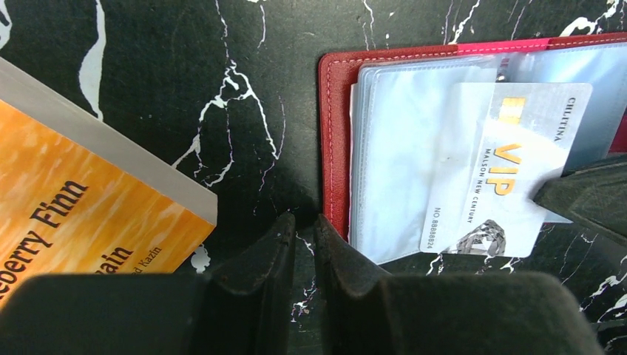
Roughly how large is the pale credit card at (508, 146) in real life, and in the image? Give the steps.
Actual span ≈ 8.2 cm
Endpoints: (484, 255), (522, 83)
Apparent span = √((522 - 484)² + (255 - 83)²) = 176 px
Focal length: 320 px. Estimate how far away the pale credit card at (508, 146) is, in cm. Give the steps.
Distance = focal length × actual span / apparent span = 320 × 8.2 / 176 = 14.9 cm
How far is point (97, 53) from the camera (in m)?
0.103
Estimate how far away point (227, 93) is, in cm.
11.8
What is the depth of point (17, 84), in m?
0.094
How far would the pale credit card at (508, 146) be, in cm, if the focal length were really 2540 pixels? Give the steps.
Distance = focal length × actual span / apparent span = 2540 × 8.2 / 176 = 118.3 cm
